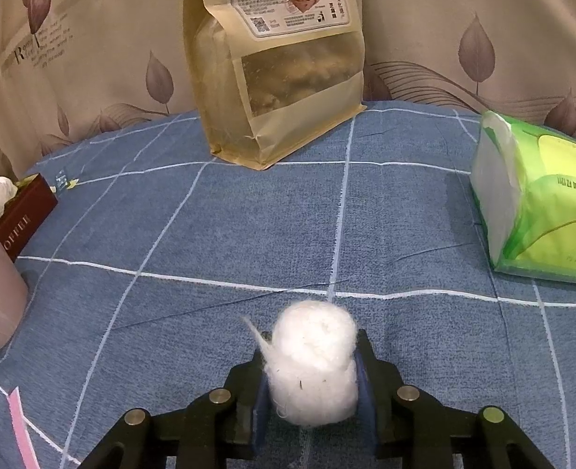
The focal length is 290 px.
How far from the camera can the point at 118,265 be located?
0.182m

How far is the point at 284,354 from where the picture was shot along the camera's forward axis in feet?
0.300

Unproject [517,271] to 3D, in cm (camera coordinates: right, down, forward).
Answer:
(12.3, 1.6, 11.9)

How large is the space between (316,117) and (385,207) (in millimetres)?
125

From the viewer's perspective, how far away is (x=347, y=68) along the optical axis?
261mm

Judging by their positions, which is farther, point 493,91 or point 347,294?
point 493,91

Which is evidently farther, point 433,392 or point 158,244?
point 158,244

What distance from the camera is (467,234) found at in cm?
15.4

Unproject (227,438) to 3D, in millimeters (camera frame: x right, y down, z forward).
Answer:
(-17, 52, 61)

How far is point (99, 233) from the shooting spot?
0.215 m

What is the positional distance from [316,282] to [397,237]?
0.185 ft

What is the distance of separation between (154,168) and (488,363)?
322mm

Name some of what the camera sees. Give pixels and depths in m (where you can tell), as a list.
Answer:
- green tissue pack (563, 201)
- white cotton ball (312, 362): 0.088 m
- brown paper snack bag (277, 56): 0.197 m
- blue checked tablecloth (220, 229): 0.189 m

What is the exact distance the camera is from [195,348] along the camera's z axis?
5.10 inches

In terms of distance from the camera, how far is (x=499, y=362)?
0.096 m

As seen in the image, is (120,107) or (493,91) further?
(120,107)

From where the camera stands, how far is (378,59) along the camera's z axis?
11.78 inches

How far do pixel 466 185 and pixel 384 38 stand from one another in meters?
0.222
